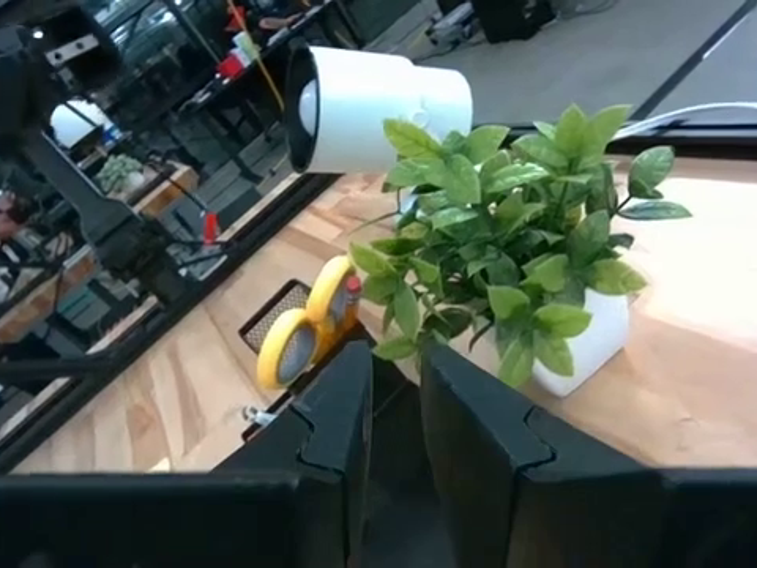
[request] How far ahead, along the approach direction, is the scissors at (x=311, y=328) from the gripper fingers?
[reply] ~14.7 cm
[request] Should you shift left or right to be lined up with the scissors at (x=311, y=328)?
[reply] left
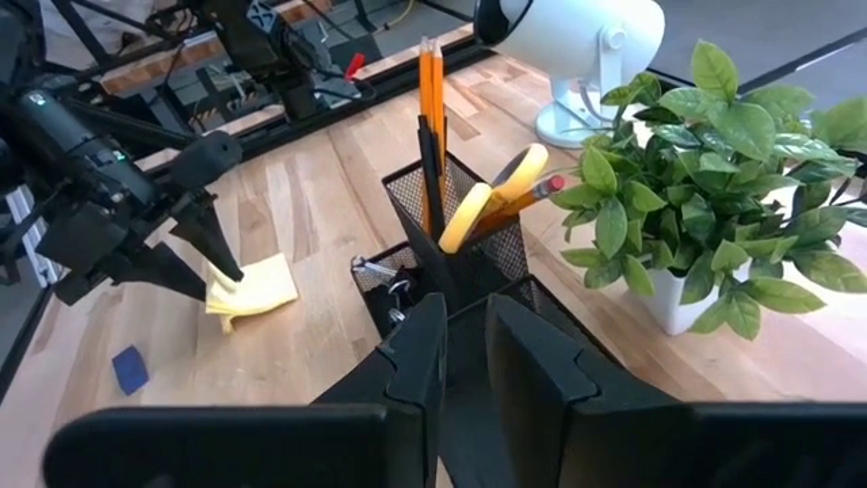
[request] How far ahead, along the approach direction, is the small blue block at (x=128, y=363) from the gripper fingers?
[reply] ~23.1 cm
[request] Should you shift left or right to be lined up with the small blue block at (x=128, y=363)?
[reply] left
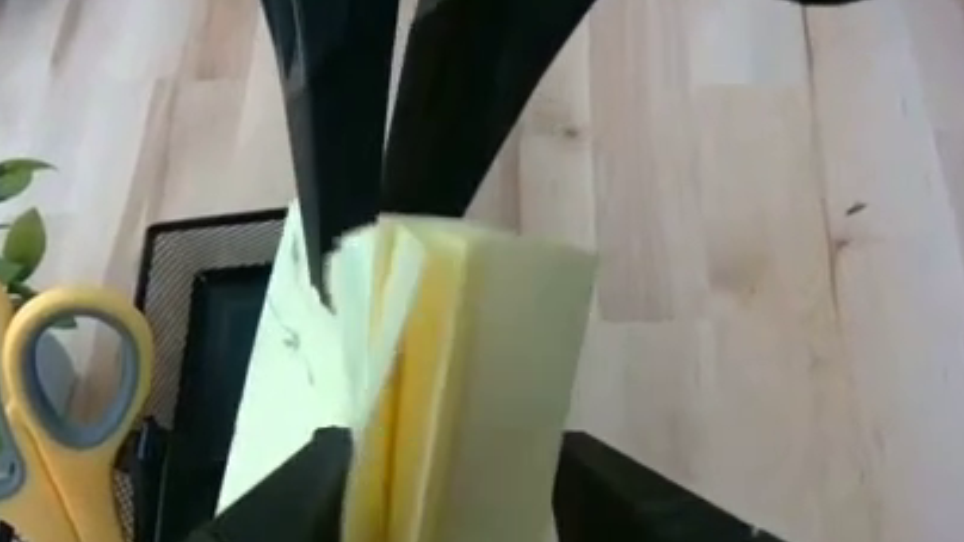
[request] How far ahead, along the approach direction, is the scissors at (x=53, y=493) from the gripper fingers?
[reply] ~9.6 cm
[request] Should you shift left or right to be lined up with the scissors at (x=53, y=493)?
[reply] left
